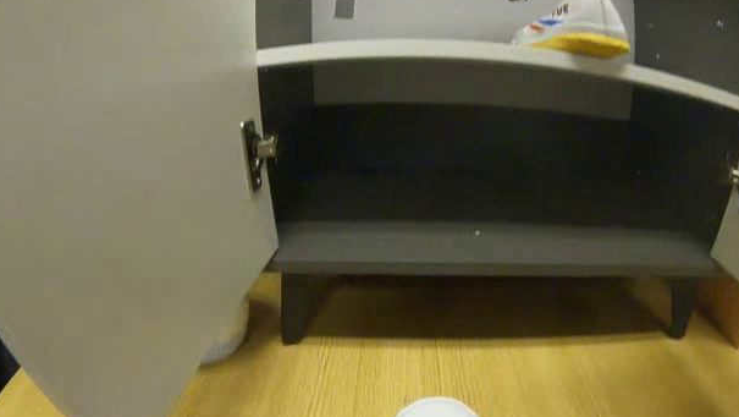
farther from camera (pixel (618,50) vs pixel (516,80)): Pixel (516,80)
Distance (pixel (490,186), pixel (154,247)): 41.8 centimetres
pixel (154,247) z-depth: 19.2 centimetres
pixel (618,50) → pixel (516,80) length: 29.8 centimetres
